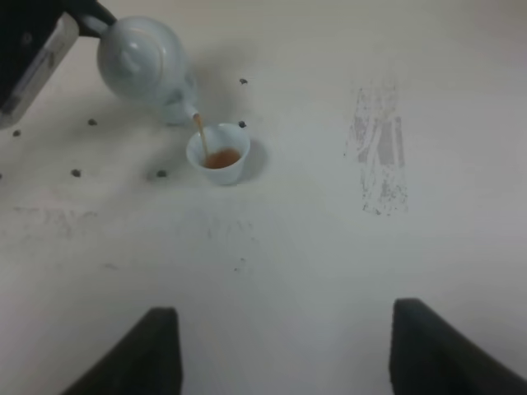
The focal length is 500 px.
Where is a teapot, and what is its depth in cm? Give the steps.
Location: (142, 62)
Opposite edges: (133, 102), (172, 30)
Apparent span = sqrt((172 - 133)^2 + (102 - 30)^2) = 82 px
Physical span ≈ 6.9 cm
Distance from the camera = focal length * physical span / apparent span = 500 * 6.9 / 82 = 42.1 cm
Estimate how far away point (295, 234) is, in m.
0.439
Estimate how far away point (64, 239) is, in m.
0.453
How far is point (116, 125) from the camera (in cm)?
53.8
